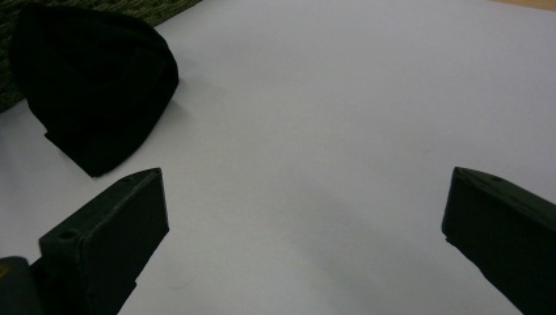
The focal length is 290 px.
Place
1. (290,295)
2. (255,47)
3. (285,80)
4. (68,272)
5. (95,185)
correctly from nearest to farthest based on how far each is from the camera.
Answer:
(68,272)
(290,295)
(95,185)
(285,80)
(255,47)

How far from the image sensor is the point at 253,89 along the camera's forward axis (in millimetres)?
287

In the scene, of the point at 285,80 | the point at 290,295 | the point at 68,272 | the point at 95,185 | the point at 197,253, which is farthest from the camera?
the point at 285,80

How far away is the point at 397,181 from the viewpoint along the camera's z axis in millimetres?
196

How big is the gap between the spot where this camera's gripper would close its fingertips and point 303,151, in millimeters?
115

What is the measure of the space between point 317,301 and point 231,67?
0.825 ft

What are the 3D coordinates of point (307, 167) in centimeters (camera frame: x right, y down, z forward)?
(2.3, 0.8, 21.7)

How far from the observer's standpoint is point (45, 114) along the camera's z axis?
0.263 m

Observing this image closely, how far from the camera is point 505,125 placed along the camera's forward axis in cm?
20.8

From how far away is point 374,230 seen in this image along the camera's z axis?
0.584 ft

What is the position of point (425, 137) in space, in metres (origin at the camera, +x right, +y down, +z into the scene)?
(0.112, -0.015, 0.214)

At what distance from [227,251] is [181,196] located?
63mm

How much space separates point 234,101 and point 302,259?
0.551ft

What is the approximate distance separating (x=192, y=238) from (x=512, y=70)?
0.293m

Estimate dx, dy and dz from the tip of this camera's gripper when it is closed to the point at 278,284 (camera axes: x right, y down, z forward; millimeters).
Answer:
(-8, 69, 56)

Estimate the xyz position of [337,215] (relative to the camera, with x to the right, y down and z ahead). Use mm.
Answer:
(40, 39, 189)

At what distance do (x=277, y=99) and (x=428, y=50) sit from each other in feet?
0.507

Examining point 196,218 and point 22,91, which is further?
point 22,91

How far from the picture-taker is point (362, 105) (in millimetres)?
246

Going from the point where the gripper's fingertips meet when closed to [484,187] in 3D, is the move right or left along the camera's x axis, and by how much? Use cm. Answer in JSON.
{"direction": "right", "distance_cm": 4.7}

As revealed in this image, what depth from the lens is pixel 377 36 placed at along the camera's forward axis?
1.000ft

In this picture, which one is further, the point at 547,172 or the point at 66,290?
the point at 547,172

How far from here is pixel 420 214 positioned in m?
0.179

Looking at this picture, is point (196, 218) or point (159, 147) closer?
point (196, 218)

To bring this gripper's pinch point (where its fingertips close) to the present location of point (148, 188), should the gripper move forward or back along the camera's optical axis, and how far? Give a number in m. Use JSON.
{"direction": "back", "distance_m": 0.032}

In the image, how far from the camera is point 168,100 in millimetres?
295

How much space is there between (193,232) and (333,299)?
103mm
